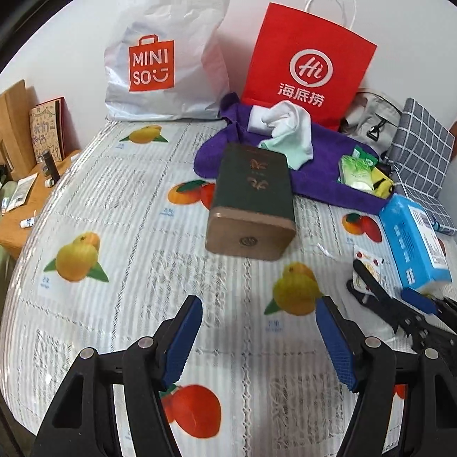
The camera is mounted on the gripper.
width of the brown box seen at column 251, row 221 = 2.9 inches
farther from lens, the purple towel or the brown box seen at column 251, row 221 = the purple towel
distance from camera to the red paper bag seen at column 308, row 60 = 11.5 inches
